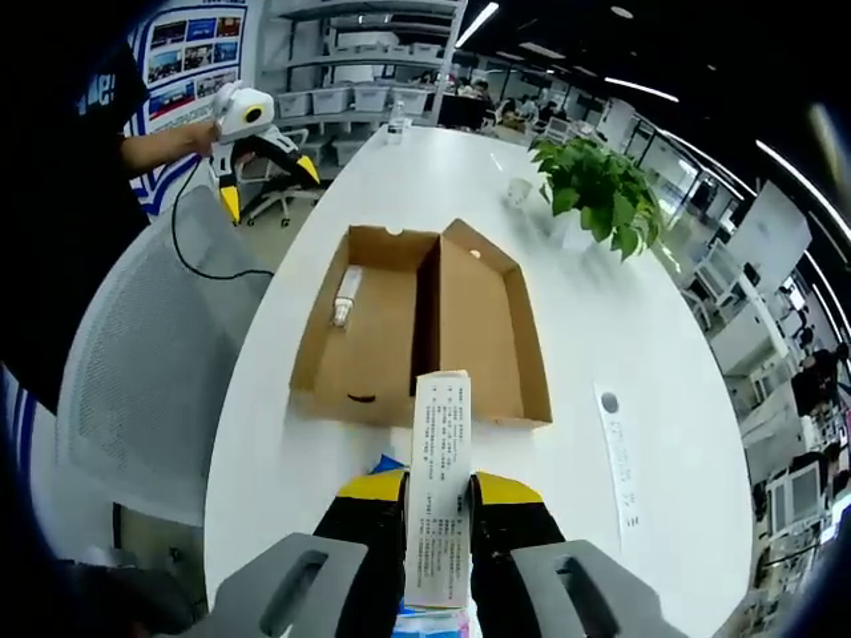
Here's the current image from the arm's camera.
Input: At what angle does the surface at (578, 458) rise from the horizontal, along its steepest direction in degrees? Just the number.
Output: 0
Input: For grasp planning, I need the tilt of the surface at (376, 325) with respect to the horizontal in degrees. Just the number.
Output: 1
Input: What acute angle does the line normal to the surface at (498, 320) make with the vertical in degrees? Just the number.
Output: 31
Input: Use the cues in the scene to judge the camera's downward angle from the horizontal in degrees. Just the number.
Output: 50
